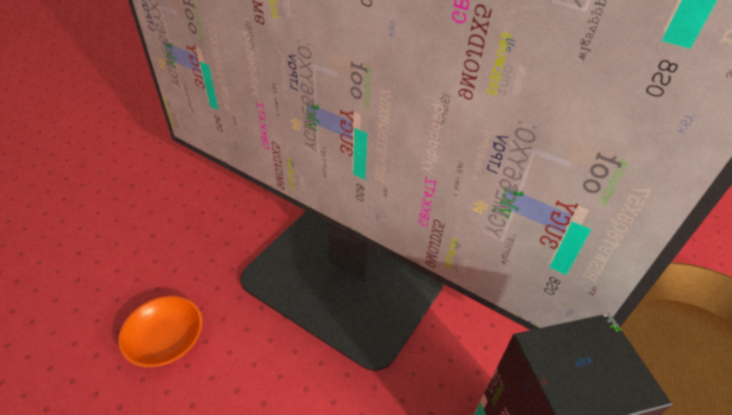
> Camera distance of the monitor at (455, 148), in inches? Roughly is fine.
About 15 inches
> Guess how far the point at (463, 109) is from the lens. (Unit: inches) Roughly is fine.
About 14 inches
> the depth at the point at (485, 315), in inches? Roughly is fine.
About 23 inches
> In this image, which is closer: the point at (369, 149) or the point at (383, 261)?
The point at (369, 149)
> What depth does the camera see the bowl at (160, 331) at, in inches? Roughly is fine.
About 21 inches
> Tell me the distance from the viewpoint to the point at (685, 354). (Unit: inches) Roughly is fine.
About 22 inches
